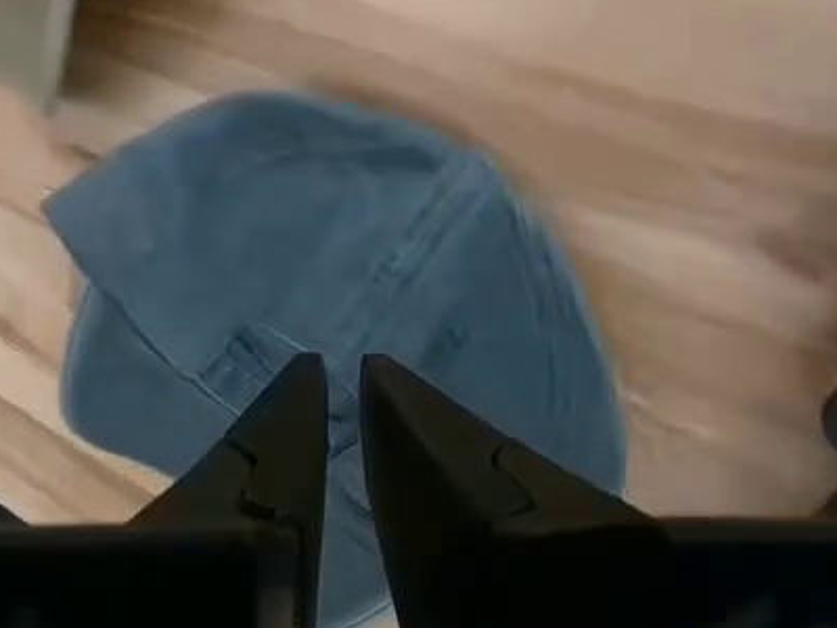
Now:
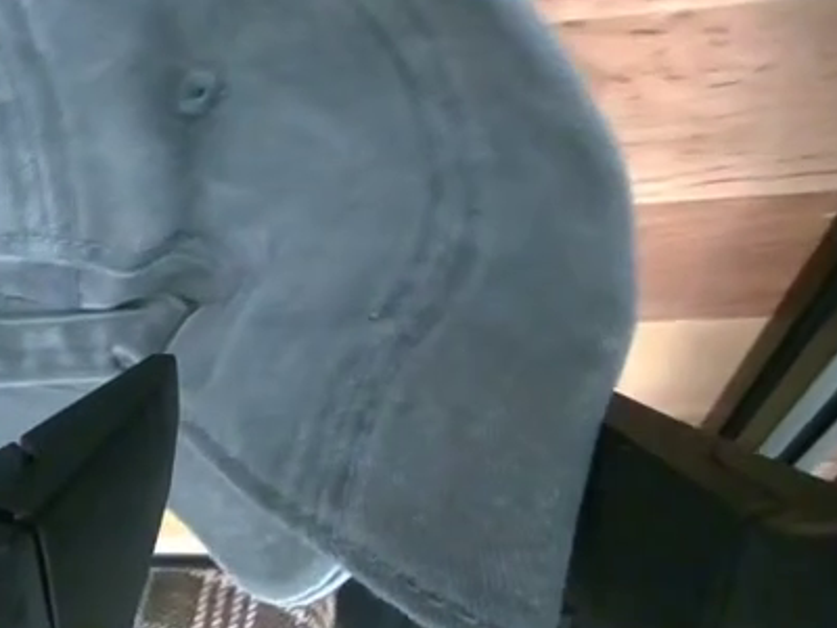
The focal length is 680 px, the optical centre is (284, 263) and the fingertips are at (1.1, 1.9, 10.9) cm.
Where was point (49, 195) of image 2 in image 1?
[357, 335]
